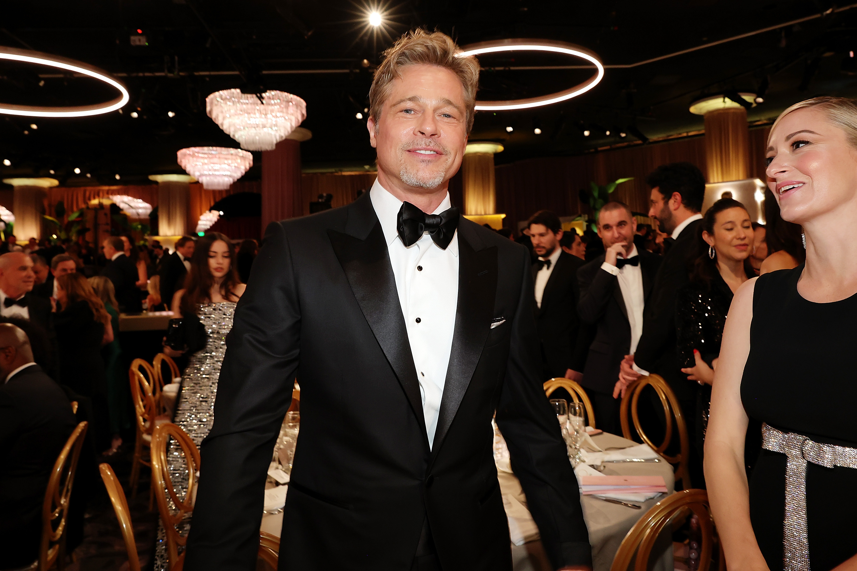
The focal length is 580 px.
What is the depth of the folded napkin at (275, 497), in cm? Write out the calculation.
Edge pixels: (276, 486), (276, 513)
Real span ≈ 9.3 cm
Span in pixels = 513 - 486 = 27 px
Depth = focal length × real span / span in pixels = 580 × 9.3 / 27 = 199.8 cm
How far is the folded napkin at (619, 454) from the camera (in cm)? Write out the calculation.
Edge pixels: (582, 458), (654, 451)
Real span ≈ 30.3 cm
Span in pixels = √((654 - 582)² + (458 - 451)²) = 72 px
Depth = focal length × real span / span in pixels = 580 × 30.3 / 72 = 244.1 cm
